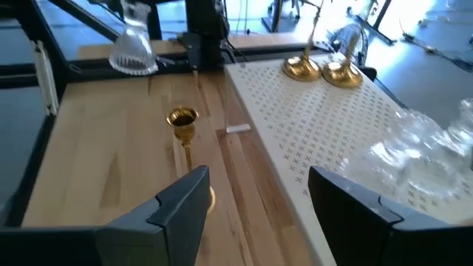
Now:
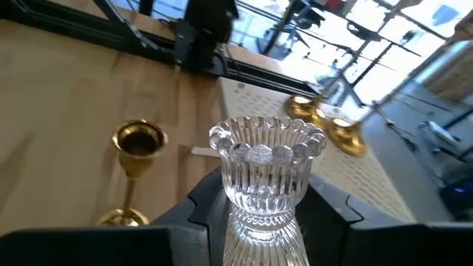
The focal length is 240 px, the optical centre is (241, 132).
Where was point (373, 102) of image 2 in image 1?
[404, 35]
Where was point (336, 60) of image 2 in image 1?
[350, 7]
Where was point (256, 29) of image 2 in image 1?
[256, 10]
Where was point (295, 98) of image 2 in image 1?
[289, 59]
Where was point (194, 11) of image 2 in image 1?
[193, 22]
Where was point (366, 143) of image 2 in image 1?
[361, 74]
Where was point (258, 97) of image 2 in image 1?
[258, 69]
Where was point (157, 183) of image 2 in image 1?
[209, 160]
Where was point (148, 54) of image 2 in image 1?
[170, 70]
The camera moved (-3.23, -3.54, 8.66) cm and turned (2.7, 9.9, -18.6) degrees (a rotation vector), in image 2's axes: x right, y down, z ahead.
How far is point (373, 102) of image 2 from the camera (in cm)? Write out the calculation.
Match in image 1: (404, 35)
Lens distortion: small
Without the rotation = (404, 35) rotated by (-2.7, -9.9, 18.6) degrees = (366, 101)
Disparity in x = 366 − 373 = -7 px, too small to triangulate
Depth by eye ≈ 328.6 cm
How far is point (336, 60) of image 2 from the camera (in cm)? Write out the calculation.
Match in image 1: (350, 7)
Lens distortion: small
Without the rotation = (350, 7) rotated by (-2.7, -9.9, 18.6) degrees = (331, 60)
Disparity in x = 331 − 336 = -5 px, too small to triangulate
Depth by eye ≈ 376.0 cm
